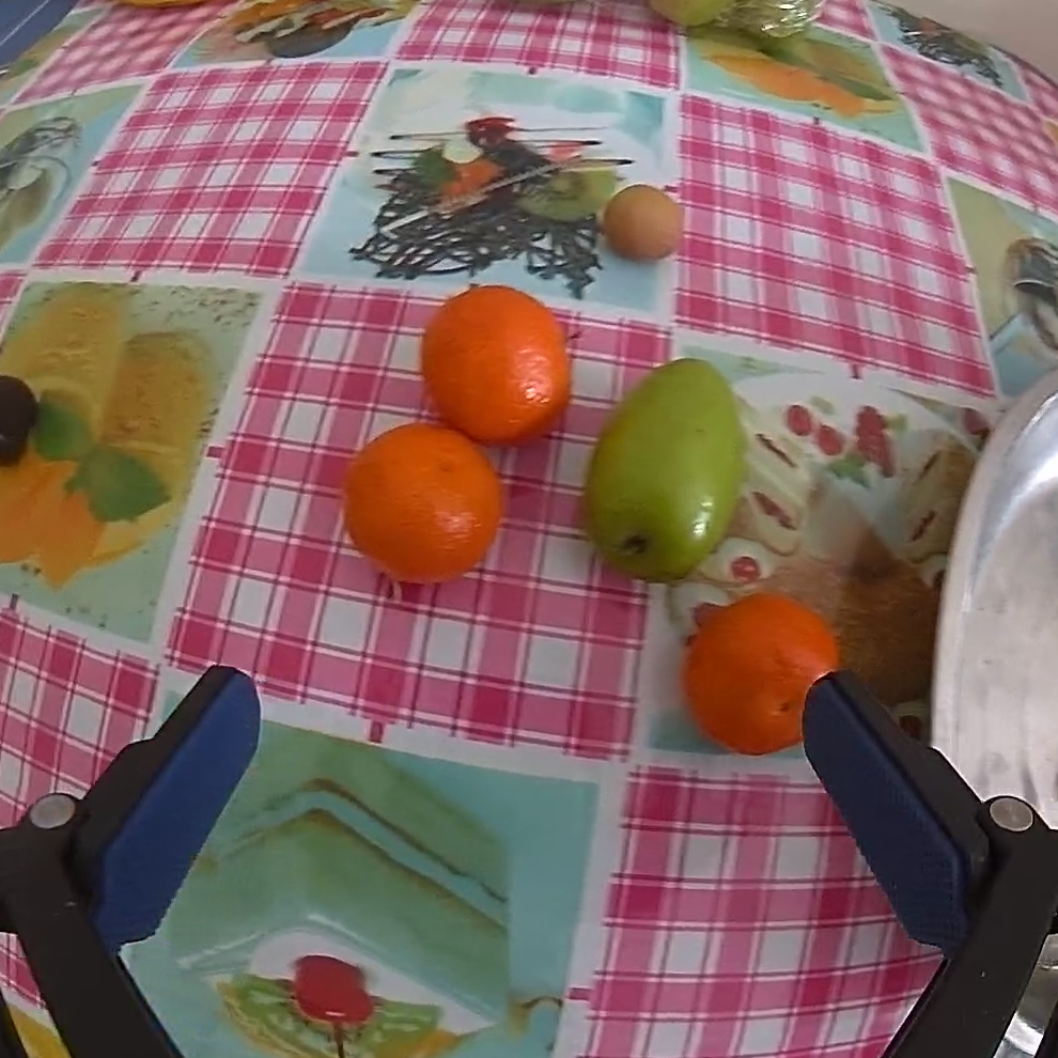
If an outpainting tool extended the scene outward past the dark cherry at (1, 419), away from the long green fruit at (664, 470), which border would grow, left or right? left
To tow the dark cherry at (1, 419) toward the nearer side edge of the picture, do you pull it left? yes
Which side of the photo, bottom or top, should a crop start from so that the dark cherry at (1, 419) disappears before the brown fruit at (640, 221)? bottom
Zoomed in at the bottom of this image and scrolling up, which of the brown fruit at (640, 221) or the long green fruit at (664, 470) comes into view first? the long green fruit
